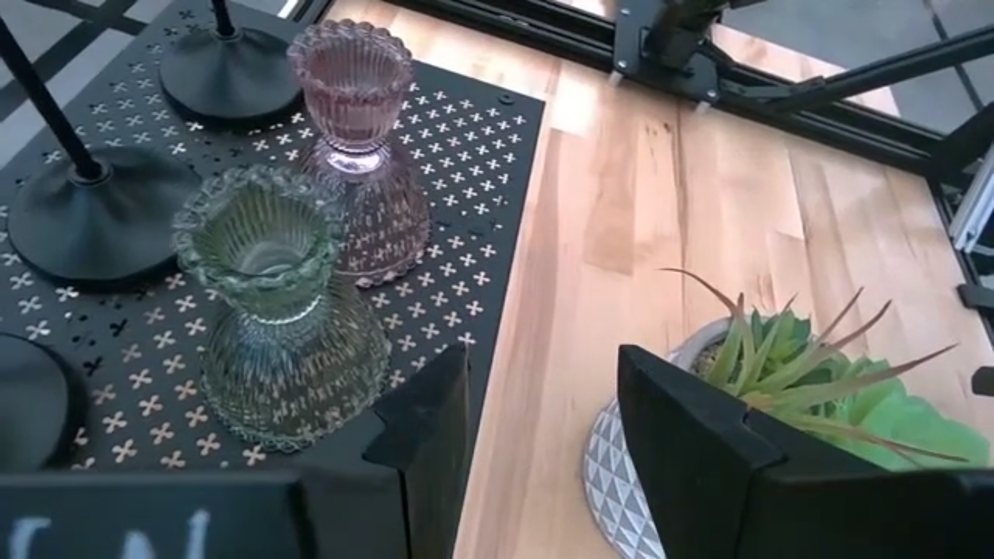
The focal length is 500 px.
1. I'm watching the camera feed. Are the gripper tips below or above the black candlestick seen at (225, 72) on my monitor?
In the image, the gripper tips are below the black candlestick seen at (225, 72).
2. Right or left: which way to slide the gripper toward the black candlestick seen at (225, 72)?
Left, no doubt.
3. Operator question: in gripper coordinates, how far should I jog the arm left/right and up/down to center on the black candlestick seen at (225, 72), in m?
You'd move 0.146 metres left and 0.070 metres up.
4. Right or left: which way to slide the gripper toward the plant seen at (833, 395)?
Right, no doubt.
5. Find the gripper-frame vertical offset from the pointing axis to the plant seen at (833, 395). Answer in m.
It's 0.059 metres down in the gripper's frame.
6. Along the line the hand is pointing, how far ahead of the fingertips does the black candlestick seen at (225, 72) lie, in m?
Roughly 0.169 metres ahead of the tips.
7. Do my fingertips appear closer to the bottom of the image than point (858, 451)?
No.
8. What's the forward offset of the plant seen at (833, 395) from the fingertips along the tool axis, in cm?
Roughly 8.3 centimetres.
